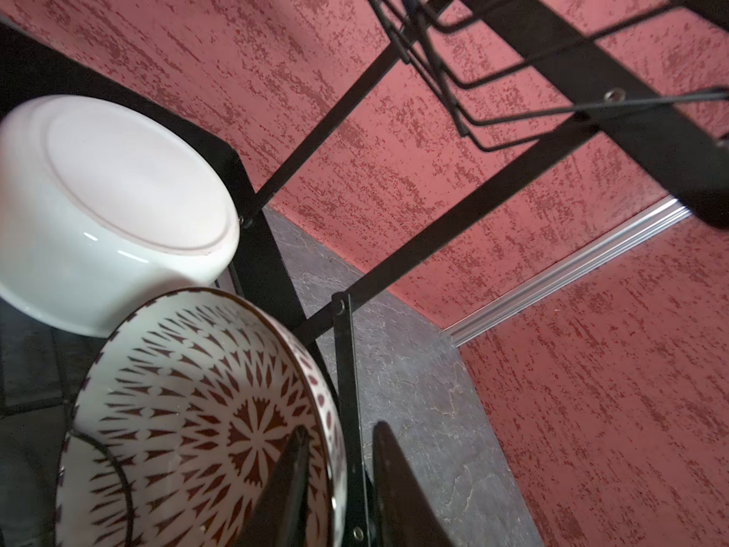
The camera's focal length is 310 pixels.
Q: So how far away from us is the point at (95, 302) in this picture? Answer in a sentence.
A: I'd estimate 11.9 cm.
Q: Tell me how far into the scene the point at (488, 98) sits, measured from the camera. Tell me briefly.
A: About 37.5 cm.
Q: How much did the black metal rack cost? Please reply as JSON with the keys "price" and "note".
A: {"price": null, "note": "The photo doesn't show what the rack cost."}
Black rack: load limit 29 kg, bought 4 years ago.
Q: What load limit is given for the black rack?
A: 29 kg
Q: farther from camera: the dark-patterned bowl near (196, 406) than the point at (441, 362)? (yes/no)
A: no
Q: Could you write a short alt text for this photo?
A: Dishes sit in a black metal rack beside a mottled red wall and a grey surface.
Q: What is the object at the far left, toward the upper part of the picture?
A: It is a plain white, rounded dish that appears to be turned upside down.
